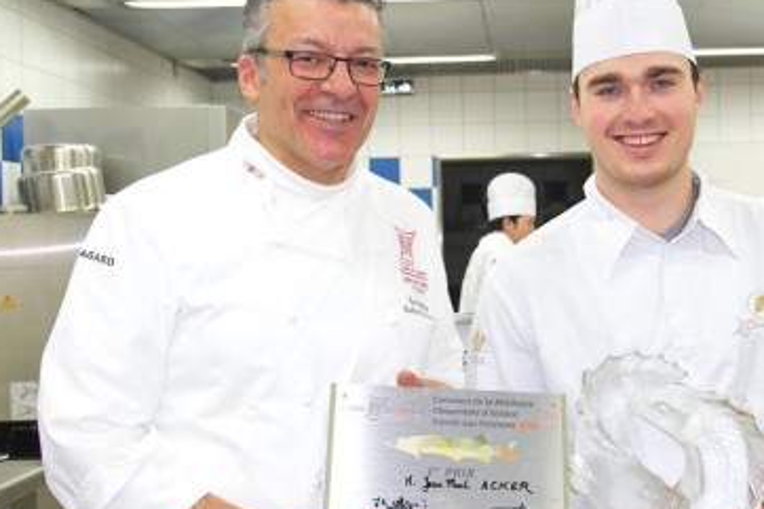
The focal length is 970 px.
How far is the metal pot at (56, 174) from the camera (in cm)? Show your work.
Endpoints: (18, 181), (103, 181)
True span ≈ 32.0 cm
Span in pixels = 103 - 18 = 85 px
Distance from the camera = focal length × true span / span in pixels = 970 × 32.0 / 85 = 365.2 cm
